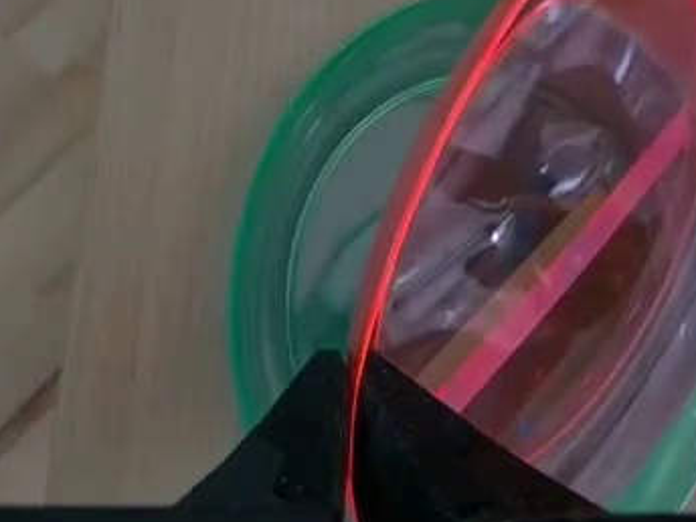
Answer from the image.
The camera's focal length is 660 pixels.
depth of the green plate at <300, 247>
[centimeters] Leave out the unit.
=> 15.0
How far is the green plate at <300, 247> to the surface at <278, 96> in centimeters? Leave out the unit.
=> 3.5
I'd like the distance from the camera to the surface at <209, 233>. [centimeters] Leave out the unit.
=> 14.3
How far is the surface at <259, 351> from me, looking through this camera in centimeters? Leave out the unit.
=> 14.5
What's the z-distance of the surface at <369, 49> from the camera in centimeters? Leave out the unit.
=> 15.8
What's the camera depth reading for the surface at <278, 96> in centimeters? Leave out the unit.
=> 14.9
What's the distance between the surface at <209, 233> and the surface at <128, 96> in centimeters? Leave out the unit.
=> 3.3
